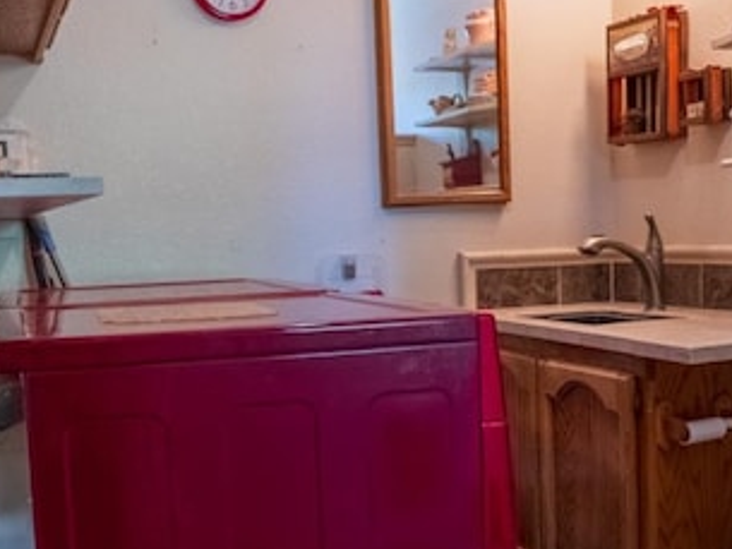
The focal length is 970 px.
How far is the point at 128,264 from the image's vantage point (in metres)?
2.75

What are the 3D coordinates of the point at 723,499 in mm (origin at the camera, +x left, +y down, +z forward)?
(-866, 547, 2301)

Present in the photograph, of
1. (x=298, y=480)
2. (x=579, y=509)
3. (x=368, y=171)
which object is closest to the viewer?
(x=298, y=480)

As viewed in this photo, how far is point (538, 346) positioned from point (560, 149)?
0.83 m

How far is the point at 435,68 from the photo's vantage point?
3050 mm

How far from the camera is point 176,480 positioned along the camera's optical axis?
106cm

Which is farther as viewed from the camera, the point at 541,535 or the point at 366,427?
the point at 541,535

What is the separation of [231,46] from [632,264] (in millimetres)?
1444

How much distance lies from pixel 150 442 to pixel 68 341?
0.14m

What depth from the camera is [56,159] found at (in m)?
2.68

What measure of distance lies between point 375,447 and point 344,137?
195 cm

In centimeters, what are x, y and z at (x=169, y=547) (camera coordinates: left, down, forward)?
(22, 30, 105)

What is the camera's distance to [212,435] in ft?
3.52

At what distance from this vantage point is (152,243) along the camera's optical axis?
278cm

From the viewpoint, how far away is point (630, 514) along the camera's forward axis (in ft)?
7.50

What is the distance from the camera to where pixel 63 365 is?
1034 mm

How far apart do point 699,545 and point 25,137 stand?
1.87 metres

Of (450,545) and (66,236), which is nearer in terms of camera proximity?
(450,545)

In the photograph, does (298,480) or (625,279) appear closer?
(298,480)

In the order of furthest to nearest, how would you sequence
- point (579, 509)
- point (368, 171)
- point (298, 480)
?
point (368, 171), point (579, 509), point (298, 480)

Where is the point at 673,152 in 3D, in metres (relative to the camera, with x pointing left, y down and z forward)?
(-0.94, -0.37, 3.00)

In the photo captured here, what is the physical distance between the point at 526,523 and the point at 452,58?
1441 millimetres

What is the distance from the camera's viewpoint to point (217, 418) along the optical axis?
3.53 feet
